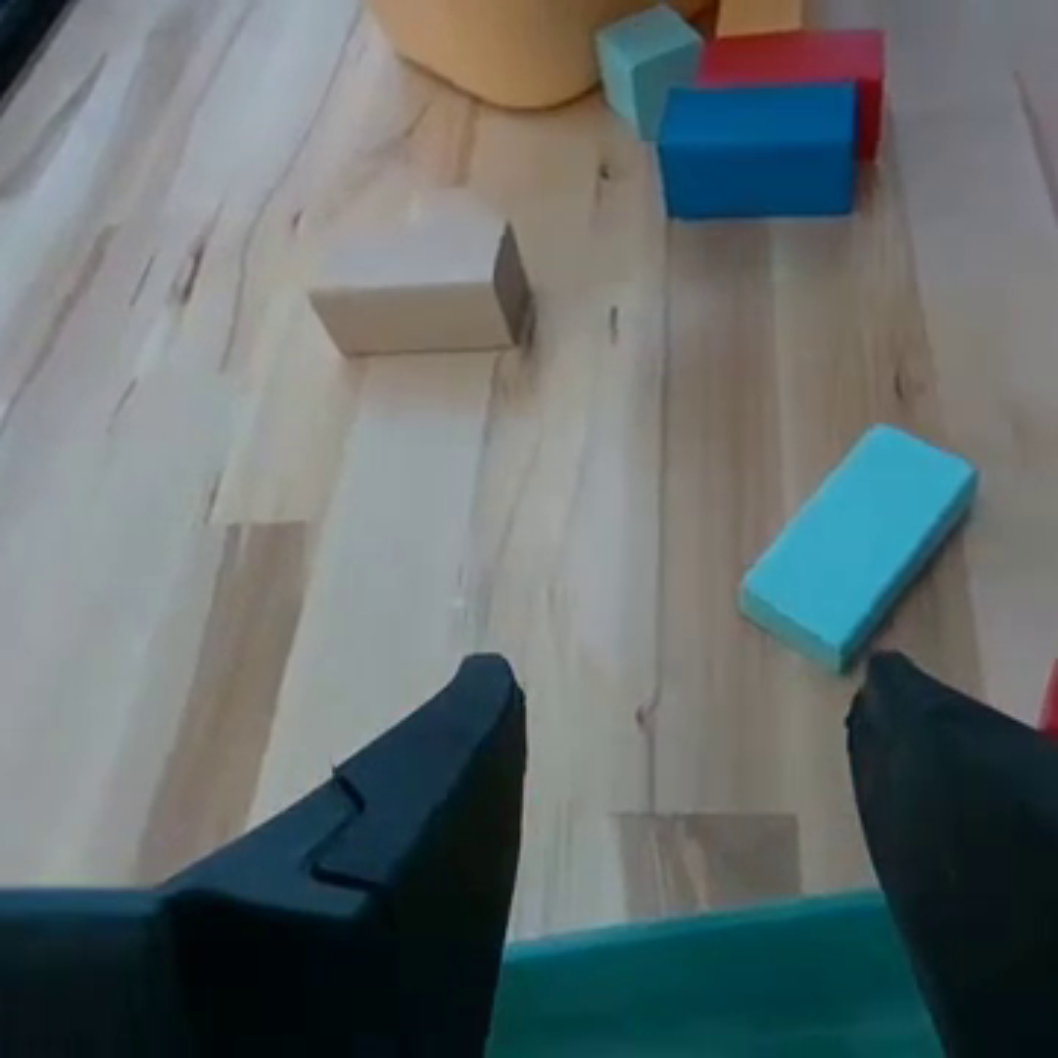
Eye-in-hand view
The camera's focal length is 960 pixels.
Does moving the teal block seen at x=650, y=45 a short way to the right in the image take it farther from the blue block seen at x=827, y=583?
(A) yes
(B) no
B
Would a person facing the camera see the teal block seen at x=650, y=45 to the left of the plain wooden block seen at x=421, y=289?
(A) yes
(B) no
A
Suppose someone rolled the blue block seen at x=827, y=583 directly at the plain wooden block seen at x=421, y=289. Would it head toward the right or left of the photo?
(A) right
(B) left
B
